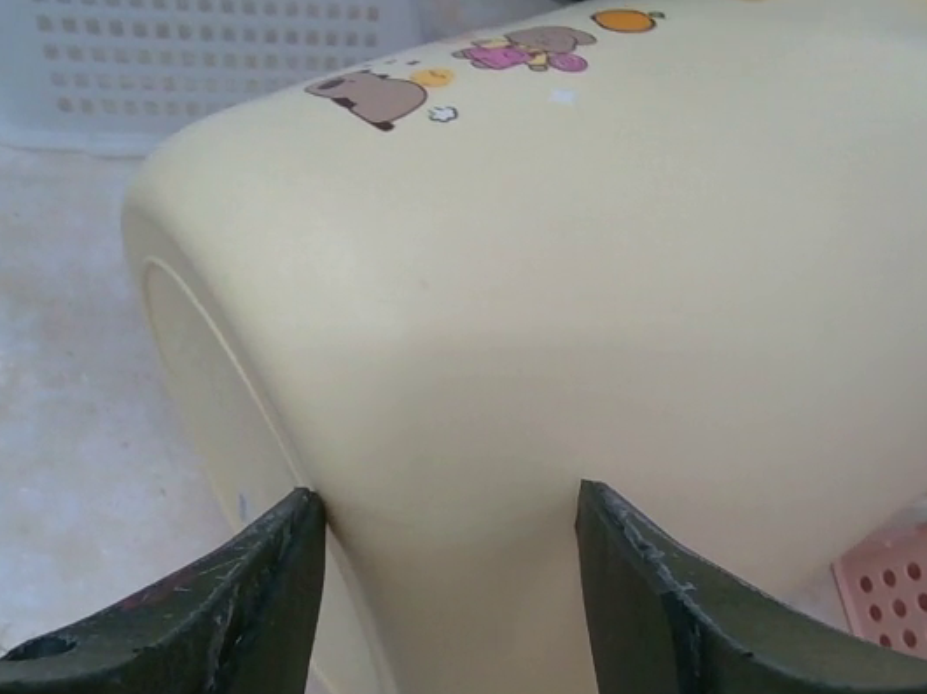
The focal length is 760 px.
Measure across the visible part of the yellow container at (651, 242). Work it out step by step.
Real size ≈ 16.3 cm
Edges: (493, 30), (797, 581)
Size in the image = sqrt((797 - 493)^2 + (581 - 30)^2) = 629 px
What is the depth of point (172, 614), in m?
0.09
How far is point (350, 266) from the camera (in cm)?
14.2
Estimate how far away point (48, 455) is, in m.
0.33
